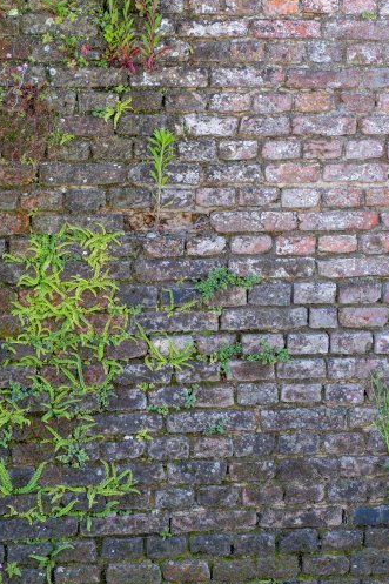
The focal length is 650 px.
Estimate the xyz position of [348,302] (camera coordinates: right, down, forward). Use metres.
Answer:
(0.57, 0.04, 2.38)

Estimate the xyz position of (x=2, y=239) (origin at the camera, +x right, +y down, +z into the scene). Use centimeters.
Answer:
(-68, -19, 230)

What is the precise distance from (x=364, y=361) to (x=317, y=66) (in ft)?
3.56

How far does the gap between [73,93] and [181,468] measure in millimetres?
1405

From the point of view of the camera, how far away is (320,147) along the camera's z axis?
2.31 m

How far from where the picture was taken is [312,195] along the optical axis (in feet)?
7.64

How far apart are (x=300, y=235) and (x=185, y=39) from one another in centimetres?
80

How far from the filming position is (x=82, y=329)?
7.68 ft

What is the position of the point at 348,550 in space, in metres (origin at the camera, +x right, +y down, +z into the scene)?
(0.58, 0.98, 2.46)

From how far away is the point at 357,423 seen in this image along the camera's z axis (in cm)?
242

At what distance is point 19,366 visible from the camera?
92.0 inches

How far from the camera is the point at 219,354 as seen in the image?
2372mm

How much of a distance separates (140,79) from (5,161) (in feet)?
1.82

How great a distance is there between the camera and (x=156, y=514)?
7.89ft

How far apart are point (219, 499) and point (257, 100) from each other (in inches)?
57.7

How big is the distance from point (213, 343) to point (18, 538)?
39.4 inches

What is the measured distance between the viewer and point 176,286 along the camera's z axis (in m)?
2.35

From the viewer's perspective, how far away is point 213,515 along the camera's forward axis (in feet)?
7.92
